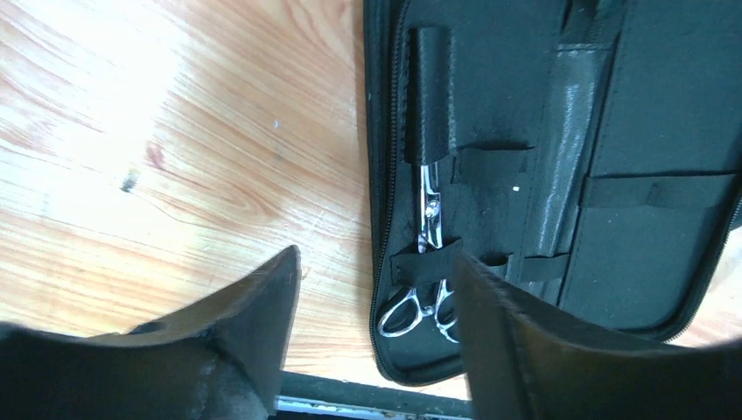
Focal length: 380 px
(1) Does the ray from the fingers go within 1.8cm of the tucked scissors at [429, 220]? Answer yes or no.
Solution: no
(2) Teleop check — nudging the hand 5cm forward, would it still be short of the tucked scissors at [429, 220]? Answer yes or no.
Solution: no
